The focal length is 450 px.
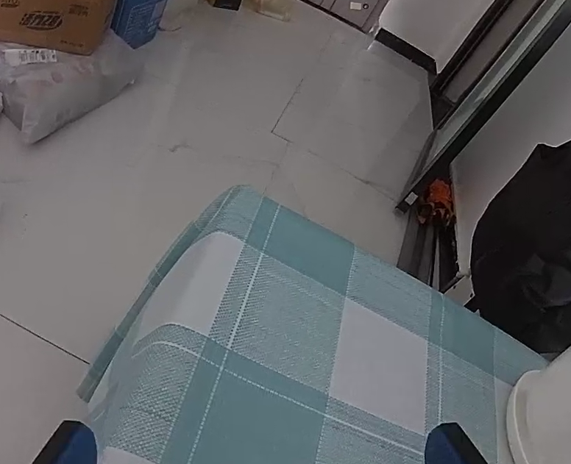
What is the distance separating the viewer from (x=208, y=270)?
25.1 centimetres

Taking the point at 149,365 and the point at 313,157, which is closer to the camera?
the point at 149,365

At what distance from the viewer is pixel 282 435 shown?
0.204 meters

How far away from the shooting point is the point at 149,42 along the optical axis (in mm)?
1252

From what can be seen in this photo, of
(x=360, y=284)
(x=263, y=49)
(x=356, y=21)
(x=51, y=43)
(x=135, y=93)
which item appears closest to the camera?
(x=360, y=284)

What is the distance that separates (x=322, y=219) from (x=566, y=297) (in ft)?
1.997

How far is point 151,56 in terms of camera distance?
3.919ft

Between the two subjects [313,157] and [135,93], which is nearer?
[135,93]

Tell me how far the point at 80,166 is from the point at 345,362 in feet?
2.444

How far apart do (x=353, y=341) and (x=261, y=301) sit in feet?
0.205

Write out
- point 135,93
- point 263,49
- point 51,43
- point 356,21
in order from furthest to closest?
point 356,21 > point 263,49 > point 135,93 > point 51,43

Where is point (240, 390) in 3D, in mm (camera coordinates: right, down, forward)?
(-22, 77, 211)

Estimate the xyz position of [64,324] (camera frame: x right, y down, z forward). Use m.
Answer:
(-0.330, 0.130, 0.609)

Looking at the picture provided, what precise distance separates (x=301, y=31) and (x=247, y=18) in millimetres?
247

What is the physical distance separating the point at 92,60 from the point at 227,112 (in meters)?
0.387

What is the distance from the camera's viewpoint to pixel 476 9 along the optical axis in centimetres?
198.0

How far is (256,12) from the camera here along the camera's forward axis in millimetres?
1760

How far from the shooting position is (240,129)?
1.124 metres

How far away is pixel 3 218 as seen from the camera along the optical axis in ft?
2.199

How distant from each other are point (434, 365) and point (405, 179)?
3.564ft

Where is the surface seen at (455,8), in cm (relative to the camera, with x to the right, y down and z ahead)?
(87.2, -118.1, 202.2)

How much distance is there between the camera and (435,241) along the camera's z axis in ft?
3.618

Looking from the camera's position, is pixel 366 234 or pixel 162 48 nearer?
pixel 366 234
